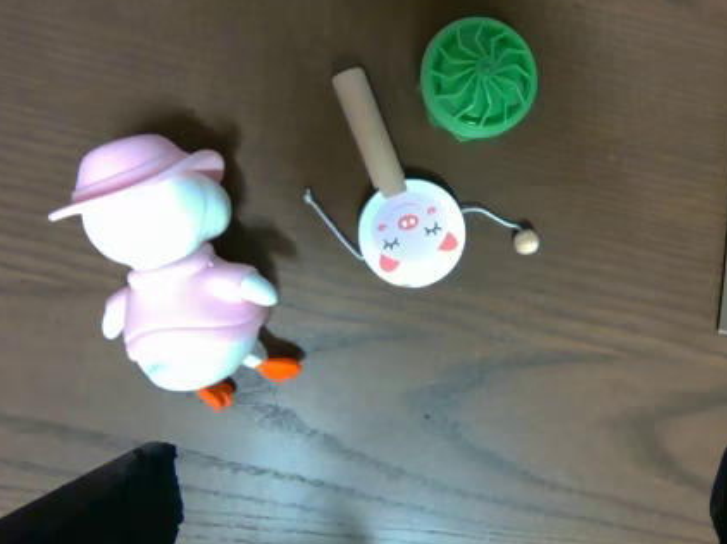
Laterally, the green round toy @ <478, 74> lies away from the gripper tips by 1.8 cm right.
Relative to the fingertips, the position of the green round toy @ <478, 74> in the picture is higher.
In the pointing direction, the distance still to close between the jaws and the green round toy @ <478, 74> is 18.2 cm.
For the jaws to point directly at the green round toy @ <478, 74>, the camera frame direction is up.
